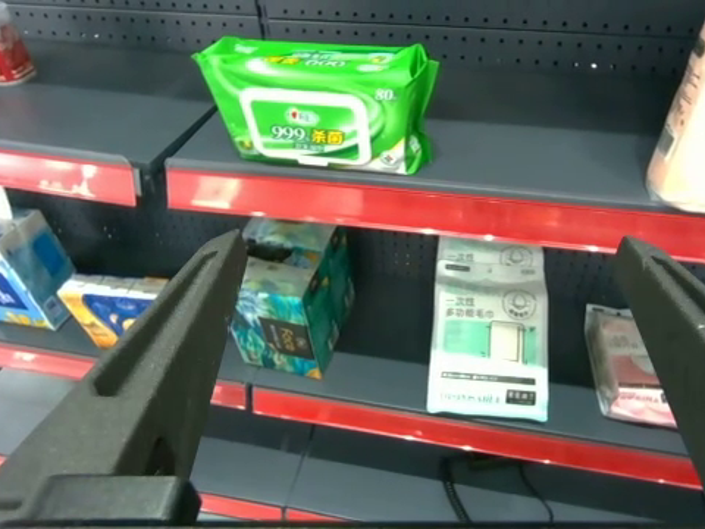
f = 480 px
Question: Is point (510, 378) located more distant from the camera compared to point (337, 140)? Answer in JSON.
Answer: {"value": true}

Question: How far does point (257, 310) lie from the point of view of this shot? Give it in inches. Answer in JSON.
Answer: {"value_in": 24.9}

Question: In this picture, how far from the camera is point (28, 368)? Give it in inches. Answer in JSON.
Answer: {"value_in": 30.3}

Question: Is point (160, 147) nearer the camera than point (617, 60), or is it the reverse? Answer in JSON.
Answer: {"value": "point (160, 147)"}

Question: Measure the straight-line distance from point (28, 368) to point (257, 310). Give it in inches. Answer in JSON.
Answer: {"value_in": 15.7}

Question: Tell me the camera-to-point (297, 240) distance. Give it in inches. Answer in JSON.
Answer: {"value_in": 26.6}

